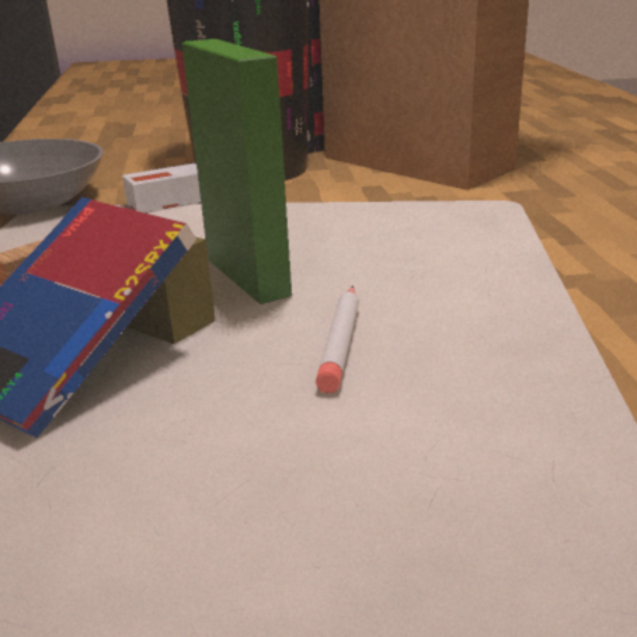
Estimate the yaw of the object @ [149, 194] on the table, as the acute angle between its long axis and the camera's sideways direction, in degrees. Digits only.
28
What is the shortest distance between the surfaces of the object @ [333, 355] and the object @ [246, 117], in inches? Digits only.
1.2
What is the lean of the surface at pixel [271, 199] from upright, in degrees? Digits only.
0
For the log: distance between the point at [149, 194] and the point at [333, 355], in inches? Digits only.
10.9
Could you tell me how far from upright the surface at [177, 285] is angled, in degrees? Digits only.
0
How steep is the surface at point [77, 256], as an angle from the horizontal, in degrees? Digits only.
28
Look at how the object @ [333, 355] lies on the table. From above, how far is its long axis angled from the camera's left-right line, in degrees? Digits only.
81
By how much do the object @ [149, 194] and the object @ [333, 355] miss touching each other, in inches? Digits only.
8.1
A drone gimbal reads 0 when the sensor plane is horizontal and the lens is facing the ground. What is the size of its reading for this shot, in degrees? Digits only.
63
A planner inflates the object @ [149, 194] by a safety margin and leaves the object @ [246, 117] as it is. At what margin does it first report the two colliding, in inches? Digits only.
4.4
